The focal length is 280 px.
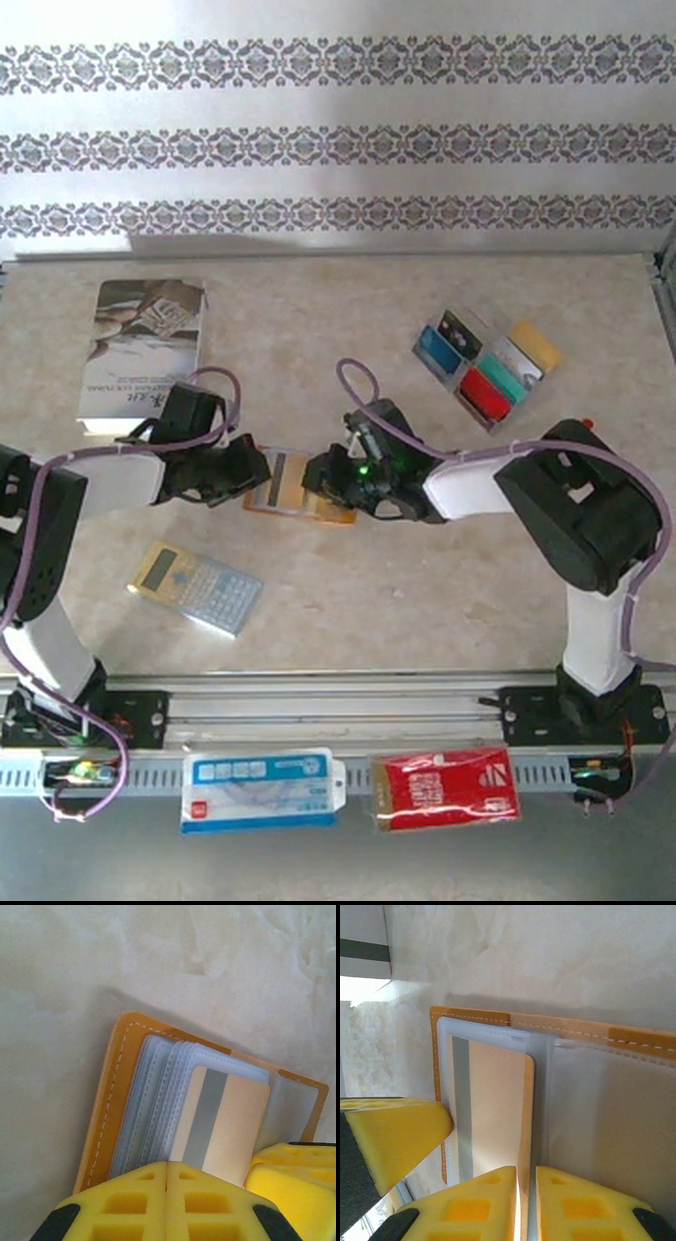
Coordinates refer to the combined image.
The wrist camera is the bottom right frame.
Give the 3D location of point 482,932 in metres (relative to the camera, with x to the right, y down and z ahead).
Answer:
(-0.010, -0.058, 0.115)

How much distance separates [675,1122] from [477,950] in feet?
0.332

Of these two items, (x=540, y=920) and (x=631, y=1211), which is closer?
(x=631, y=1211)

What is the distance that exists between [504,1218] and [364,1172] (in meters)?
0.071

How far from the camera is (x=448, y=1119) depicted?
143 millimetres

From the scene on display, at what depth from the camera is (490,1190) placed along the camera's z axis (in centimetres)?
7.2

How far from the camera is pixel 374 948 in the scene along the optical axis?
207 millimetres

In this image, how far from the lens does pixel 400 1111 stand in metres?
0.119

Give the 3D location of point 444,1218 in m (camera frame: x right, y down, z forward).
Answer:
(-0.014, 0.033, 0.062)

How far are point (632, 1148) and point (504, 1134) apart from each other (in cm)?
5.3

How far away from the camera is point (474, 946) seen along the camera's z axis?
12.1 centimetres

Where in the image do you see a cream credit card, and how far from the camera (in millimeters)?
[497,1094], 111 millimeters

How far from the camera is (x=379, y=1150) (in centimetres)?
10.9

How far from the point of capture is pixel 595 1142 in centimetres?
7.6

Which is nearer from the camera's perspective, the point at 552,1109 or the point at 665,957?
the point at 665,957

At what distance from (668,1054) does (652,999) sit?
1.4cm

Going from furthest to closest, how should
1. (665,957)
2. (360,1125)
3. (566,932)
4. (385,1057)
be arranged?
(385,1057), (360,1125), (566,932), (665,957)

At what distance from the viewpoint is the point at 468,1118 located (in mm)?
131
